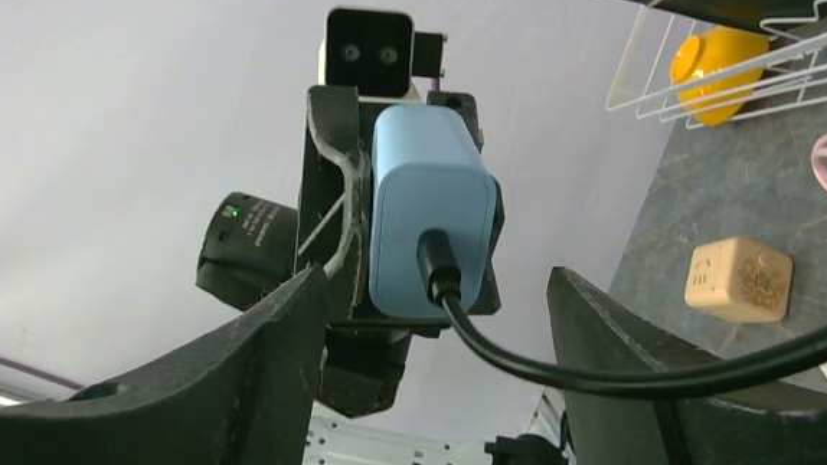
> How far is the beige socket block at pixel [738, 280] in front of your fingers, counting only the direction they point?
Around 15.4 cm to go.
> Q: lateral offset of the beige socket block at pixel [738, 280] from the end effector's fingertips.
It's 23.0 cm to the right.
